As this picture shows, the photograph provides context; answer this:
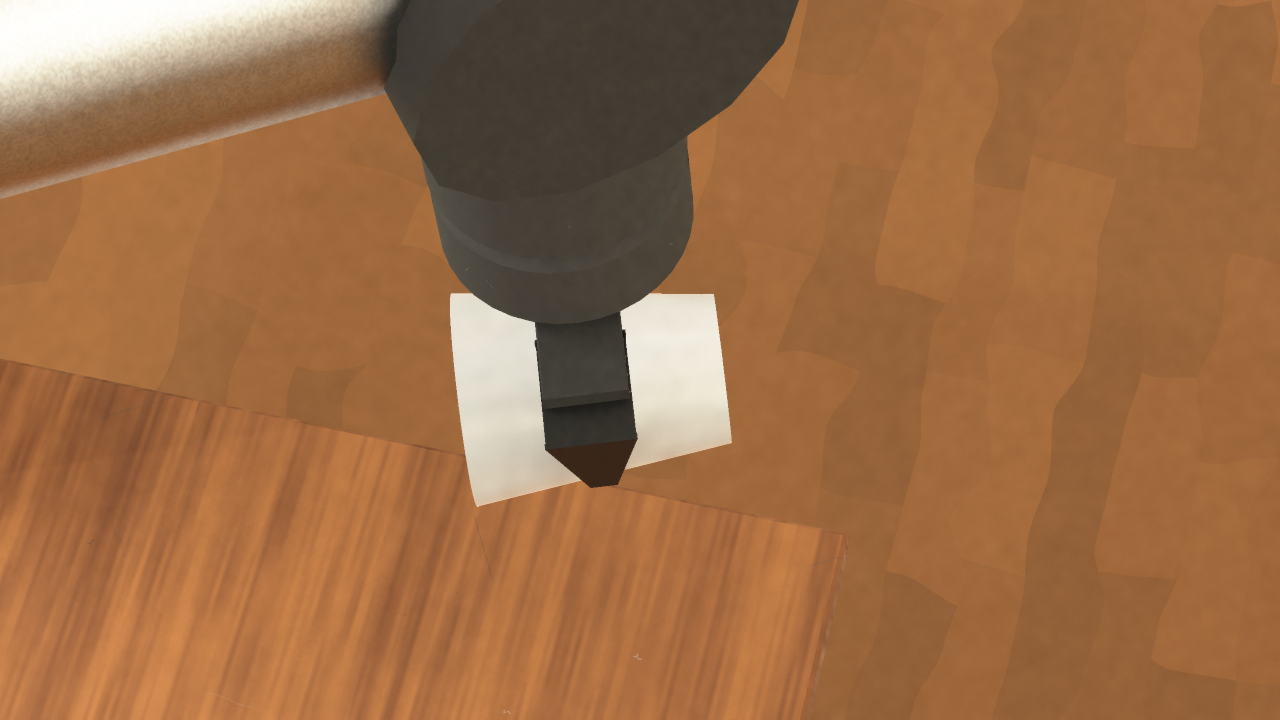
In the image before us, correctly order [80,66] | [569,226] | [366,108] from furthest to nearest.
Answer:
[366,108]
[569,226]
[80,66]

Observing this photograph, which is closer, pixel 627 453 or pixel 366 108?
pixel 627 453

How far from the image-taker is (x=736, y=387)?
217.3cm

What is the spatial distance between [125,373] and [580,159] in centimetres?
130.3

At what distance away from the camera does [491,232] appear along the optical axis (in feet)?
3.209

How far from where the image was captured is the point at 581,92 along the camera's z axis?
2.905 ft

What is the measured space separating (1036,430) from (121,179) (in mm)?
578

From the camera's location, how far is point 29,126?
82.0cm

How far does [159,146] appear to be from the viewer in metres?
0.852

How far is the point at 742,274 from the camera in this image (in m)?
2.211

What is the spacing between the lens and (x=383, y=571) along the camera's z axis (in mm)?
1392

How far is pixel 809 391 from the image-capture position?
2.171m

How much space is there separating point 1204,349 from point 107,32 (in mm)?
1439

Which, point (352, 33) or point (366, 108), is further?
point (366, 108)

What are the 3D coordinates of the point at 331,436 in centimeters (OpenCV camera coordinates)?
(-11.9, 3.0, 142.0)

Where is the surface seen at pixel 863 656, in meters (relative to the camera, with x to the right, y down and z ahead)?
(0.127, 0.169, 2.088)

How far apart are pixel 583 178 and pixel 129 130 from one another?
13.2cm

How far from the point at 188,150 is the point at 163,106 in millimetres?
1431

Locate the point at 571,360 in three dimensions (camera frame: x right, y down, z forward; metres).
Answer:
(-0.019, 0.000, 1.011)

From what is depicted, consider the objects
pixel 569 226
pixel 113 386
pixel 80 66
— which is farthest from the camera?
pixel 113 386

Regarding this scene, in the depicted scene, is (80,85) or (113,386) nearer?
(80,85)

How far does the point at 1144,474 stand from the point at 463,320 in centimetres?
111.2

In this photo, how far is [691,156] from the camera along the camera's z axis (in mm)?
2252
